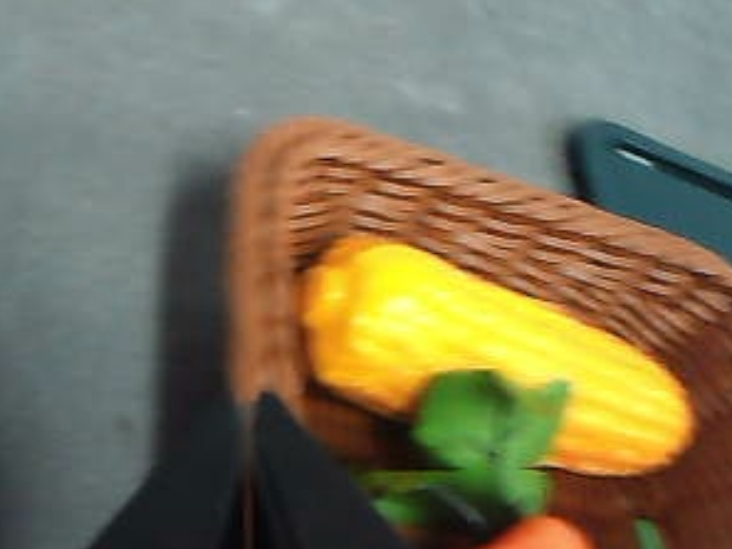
If you measured from the camera, would the spot at pixel column 359, row 280 or the spot at pixel column 619, row 117 be closer? Answer in a sentence.
Of the spot at pixel column 359, row 280 and the spot at pixel column 619, row 117, nearest the camera position is the spot at pixel column 359, row 280.
Please report the distance between the lens and the spot at pixel column 651, row 290. Answer in a sentence.
The depth at the spot at pixel column 651, row 290 is 383mm.
What's the depth of the spot at pixel column 542, row 354 in this frame? Answer in a sentence.
In camera coordinates, the spot at pixel column 542, row 354 has a depth of 325mm.
